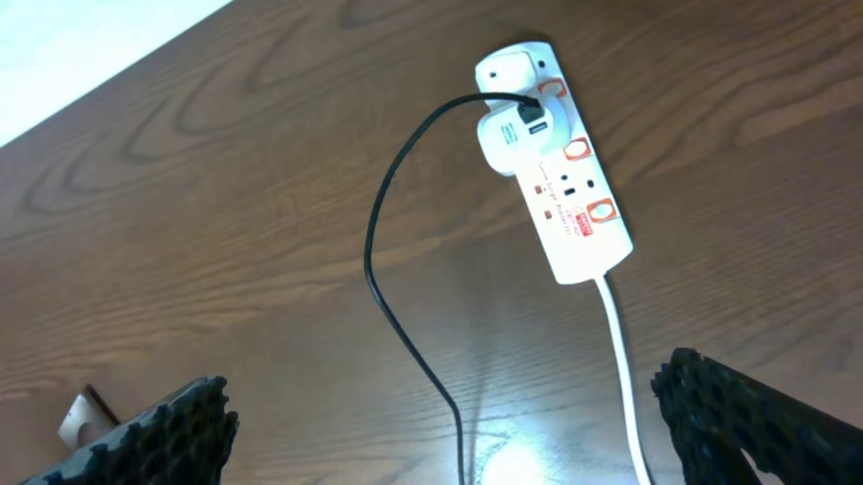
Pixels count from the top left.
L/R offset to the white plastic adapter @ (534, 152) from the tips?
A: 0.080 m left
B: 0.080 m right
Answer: B: 0.080 m right
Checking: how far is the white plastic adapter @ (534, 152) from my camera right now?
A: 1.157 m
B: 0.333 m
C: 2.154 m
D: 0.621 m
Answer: B: 0.333 m
